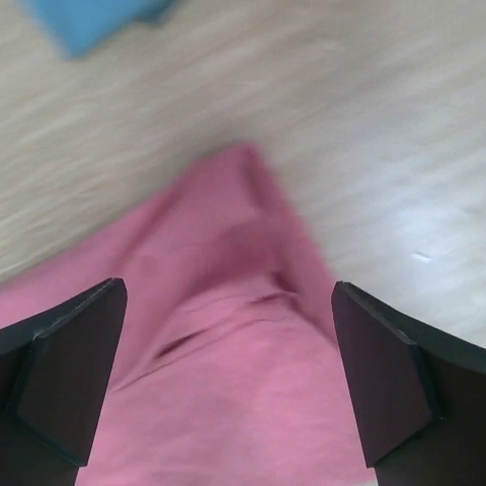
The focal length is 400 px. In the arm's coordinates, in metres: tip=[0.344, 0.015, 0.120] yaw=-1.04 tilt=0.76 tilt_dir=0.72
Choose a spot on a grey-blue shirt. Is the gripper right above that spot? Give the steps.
Grey-blue shirt: at (96, 17)
Where the gripper would land: (257, 249)
Gap right in the picture ≈ -0.092 m
Gap up in the picture ≈ 0.136 m
Picture right, in the arm's axes = (cos(yaw), sin(yaw)) = (cos(-1.04), sin(-1.04)) = (0.506, -0.862)
Picture up, in the arm's axes = (-sin(yaw), cos(yaw)) = (0.862, 0.506)
Move = gap right · picture right + gap up · picture up = -0.092 · (0.506, -0.862) + 0.136 · (0.862, 0.506) = (0.071, 0.148) m
New position = tip + move = (0.344, 0.015) + (0.071, 0.148) = (0.415, 0.163) m
Length of the move = √(0.071² + 0.148²) = 0.164 m
Lined up (within 0.02 m)? 0.164 ≥ 0.02, so no
